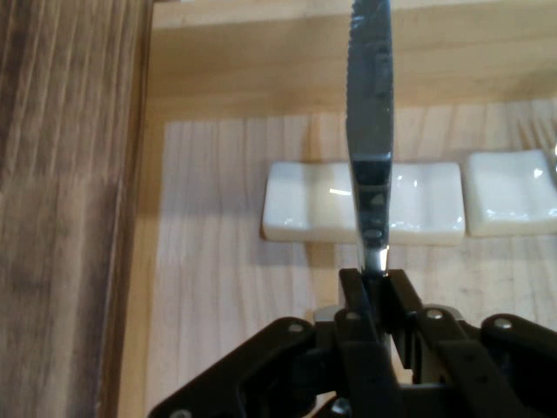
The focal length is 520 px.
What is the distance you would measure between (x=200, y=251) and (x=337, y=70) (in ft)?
0.416

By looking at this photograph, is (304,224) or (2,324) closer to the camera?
(2,324)

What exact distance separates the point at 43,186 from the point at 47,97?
4.1cm

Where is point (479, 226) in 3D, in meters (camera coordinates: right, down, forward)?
(0.104, 0.009, 0.274)

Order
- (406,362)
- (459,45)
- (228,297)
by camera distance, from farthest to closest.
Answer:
(228,297), (459,45), (406,362)

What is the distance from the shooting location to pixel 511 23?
25.7cm

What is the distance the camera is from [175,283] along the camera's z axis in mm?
299

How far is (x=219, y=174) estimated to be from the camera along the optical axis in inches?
12.51

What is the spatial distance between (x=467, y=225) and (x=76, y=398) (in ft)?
0.666

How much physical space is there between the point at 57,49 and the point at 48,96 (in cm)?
2.4

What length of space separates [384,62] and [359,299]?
6.7 centimetres

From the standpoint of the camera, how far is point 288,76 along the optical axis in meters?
0.291

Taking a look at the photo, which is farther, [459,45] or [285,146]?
[285,146]

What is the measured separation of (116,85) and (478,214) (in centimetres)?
18.5

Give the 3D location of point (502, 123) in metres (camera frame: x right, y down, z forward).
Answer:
(0.128, -0.049, 0.305)

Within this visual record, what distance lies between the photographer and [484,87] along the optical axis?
300 mm

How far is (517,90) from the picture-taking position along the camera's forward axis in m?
0.300

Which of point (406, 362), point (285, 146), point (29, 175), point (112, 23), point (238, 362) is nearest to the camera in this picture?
point (238, 362)

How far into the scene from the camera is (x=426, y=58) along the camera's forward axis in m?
0.279

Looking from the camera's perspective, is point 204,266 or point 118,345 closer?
point 118,345

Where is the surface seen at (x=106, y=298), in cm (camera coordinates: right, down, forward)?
(-6.0, 3.1, 18.5)

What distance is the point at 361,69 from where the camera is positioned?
0.433ft

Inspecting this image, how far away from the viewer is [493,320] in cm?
13.7
